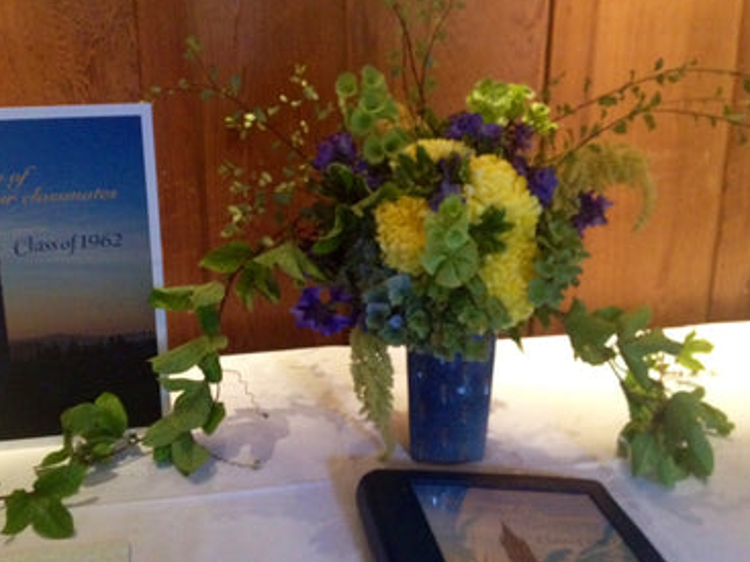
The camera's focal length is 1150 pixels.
<question>For a 5 cm opening, is the blue glazed pot narrow enough? Answer yes or no.</question>
<answer>No.</answer>
<question>How long is the yellow chrysanthemum flower at (518, 240) physically? I need it in centimetres. Tell me briefly.</question>
<answer>It's 12.1 cm long.</answer>
<question>Estimate the real-world distance between the leafy branch at (21, 503) and the blue glazed pot at (448, 407). I need it in centimetres. Tell me briefly.</question>
<answer>approx 34.0 cm</answer>
